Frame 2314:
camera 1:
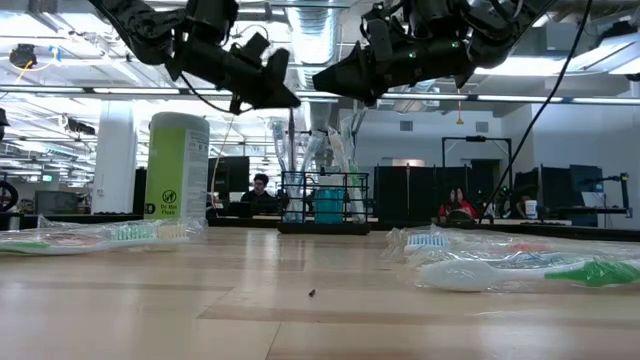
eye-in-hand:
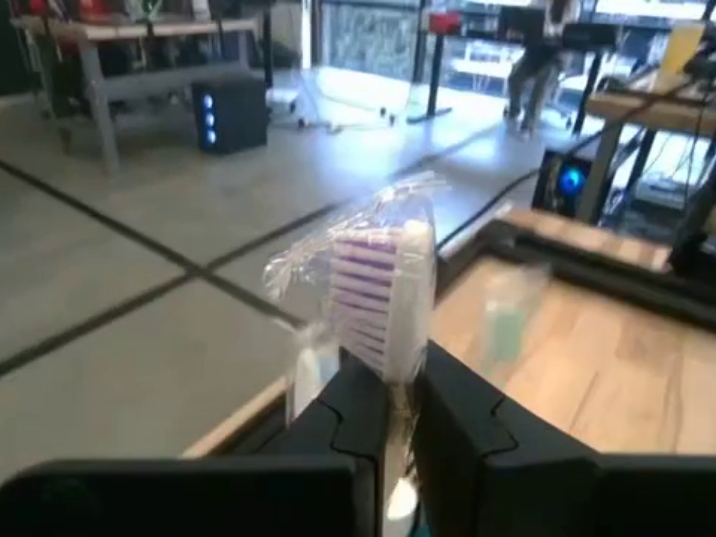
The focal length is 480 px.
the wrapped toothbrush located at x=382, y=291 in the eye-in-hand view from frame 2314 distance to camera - 0.08 m
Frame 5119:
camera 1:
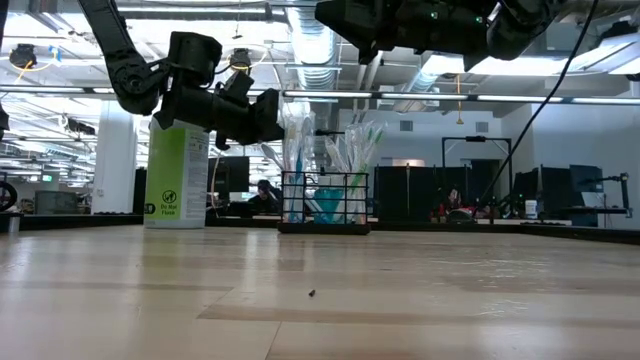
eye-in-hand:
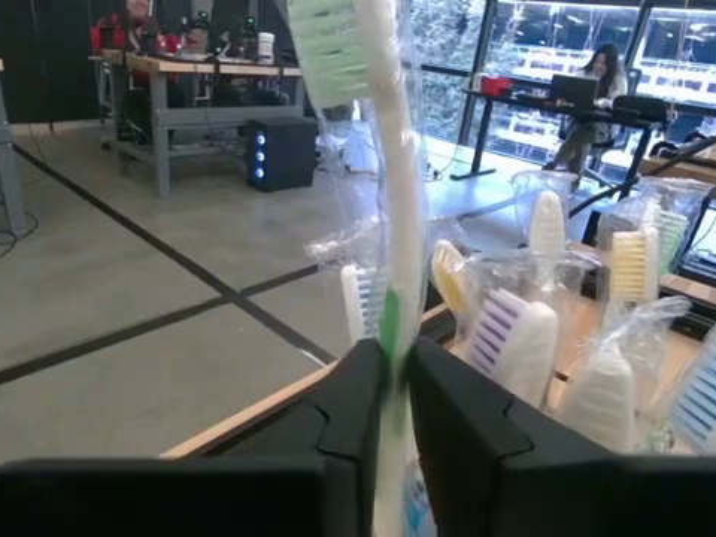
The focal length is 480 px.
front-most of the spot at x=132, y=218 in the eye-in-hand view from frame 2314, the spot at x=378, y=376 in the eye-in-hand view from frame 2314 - the spot at x=378, y=376 in the eye-in-hand view from frame 2314
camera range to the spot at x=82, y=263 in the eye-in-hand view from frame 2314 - 2.16 m
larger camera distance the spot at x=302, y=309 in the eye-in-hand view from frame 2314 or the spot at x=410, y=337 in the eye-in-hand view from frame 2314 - the spot at x=302, y=309 in the eye-in-hand view from frame 2314
